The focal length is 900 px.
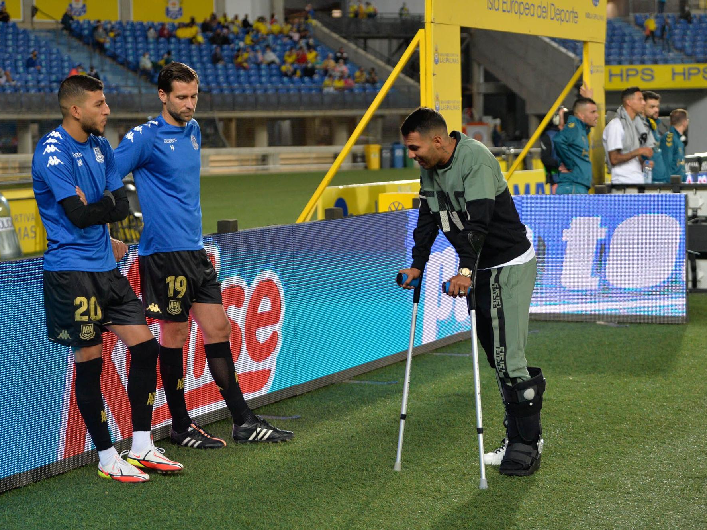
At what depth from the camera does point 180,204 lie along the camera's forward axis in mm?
4936

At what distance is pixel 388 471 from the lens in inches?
185

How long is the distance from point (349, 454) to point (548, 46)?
1313 inches

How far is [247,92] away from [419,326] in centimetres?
2532

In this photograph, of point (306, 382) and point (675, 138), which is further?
point (675, 138)

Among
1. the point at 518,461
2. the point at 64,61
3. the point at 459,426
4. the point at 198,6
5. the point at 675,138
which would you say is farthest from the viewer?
the point at 198,6

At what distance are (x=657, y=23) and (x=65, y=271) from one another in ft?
127

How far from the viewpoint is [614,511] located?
4062 millimetres

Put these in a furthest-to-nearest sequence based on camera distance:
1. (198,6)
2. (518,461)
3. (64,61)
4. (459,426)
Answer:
(198,6)
(64,61)
(459,426)
(518,461)

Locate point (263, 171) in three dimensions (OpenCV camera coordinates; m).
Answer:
(-3.21, -3.33, 31.81)

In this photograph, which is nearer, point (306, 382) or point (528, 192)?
point (306, 382)

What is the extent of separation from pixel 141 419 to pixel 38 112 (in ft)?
79.9

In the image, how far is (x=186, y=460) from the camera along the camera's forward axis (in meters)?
4.97

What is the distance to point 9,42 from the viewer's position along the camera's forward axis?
1220 inches

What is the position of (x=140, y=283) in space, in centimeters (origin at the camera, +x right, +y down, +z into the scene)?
(-123, 11, 518)

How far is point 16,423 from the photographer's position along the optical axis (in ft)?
14.7

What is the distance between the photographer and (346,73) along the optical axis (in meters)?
35.9

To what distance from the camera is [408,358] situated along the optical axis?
4717 mm

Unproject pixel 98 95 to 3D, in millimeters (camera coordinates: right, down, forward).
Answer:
(-1246, -827, 4379)

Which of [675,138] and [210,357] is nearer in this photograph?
[210,357]

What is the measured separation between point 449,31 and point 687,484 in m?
5.47

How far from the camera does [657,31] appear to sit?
38.1 meters

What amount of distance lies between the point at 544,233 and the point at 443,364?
232 cm
